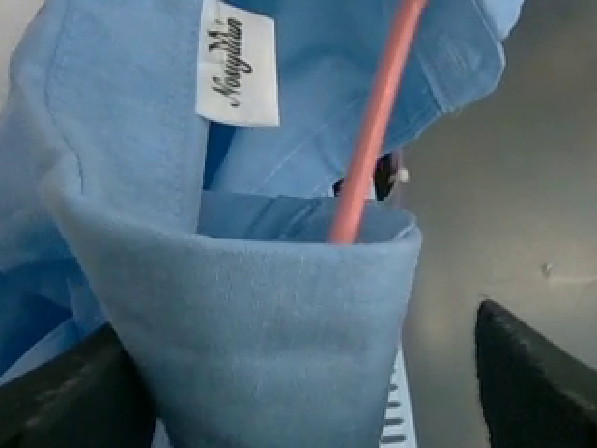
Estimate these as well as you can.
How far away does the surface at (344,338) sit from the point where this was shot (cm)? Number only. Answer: 11.4
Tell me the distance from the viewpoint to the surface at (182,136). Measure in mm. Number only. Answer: 147
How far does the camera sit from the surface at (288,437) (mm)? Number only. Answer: 117
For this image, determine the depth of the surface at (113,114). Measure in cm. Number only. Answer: 13.8
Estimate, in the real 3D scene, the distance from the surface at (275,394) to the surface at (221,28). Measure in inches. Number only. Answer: 3.3
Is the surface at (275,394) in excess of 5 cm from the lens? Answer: Yes.
